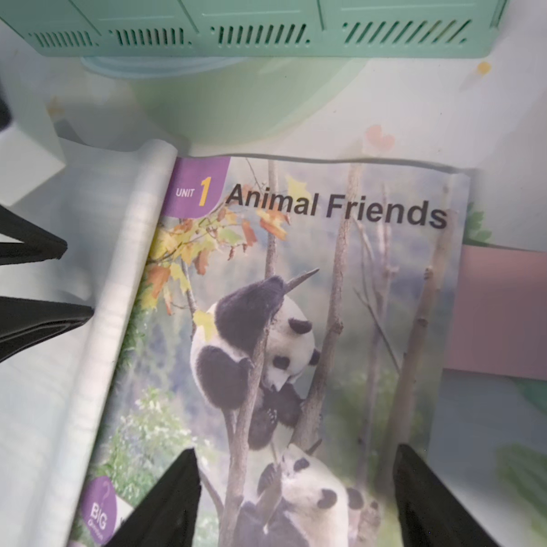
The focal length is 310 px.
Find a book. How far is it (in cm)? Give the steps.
Position in the image: (279, 367)
Edge pixels: (122, 335), (438, 384)
Span in the image = √((438 - 122)² + (384 - 335)²) = 320 px
Real span ≈ 16.7 cm
Distance from the camera = focal length · real span / span in the image = 310 · 16.7 / 320 = 16.2 cm
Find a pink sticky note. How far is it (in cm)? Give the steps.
Position in the image: (503, 327)
Edge pixels: (500, 374), (511, 250)
Span in the image = √((511 - 500)² + (374 - 250)²) = 124 px
Real span ≈ 5.2 cm
Distance from the camera = focal length · real span / span in the image = 310 · 5.2 / 124 = 13.0 cm
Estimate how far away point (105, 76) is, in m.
0.226
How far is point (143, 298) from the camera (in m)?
0.178
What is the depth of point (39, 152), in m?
0.099
